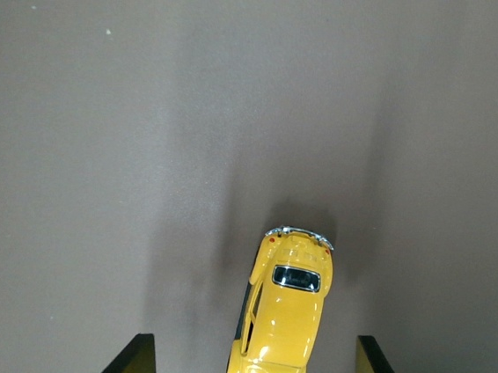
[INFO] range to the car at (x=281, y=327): 18.1 cm.
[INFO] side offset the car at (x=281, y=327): Right by 1.2 cm.
